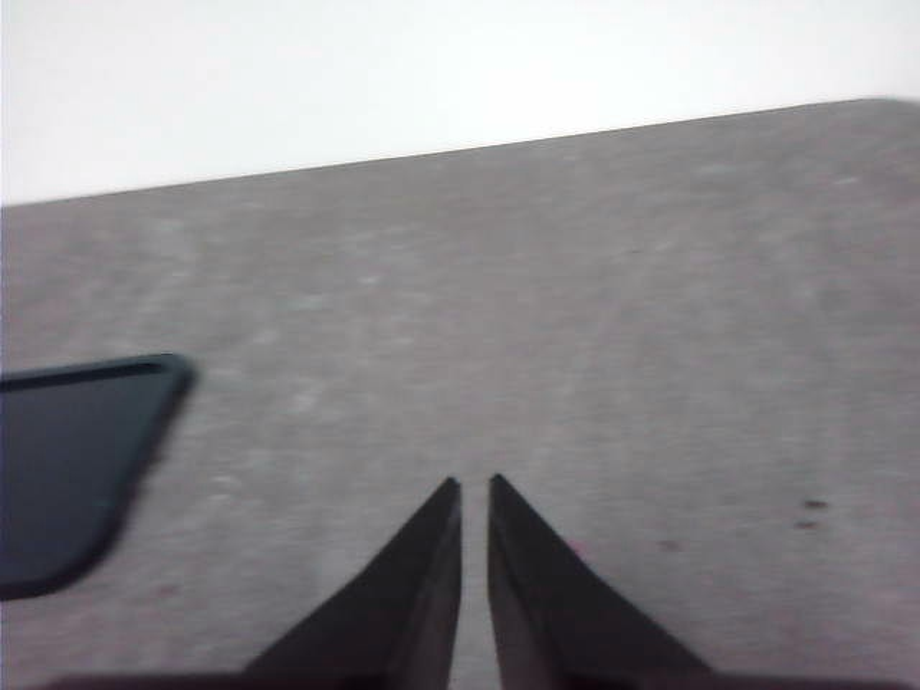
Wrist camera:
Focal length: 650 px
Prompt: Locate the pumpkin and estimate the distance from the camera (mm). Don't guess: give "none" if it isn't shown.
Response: none

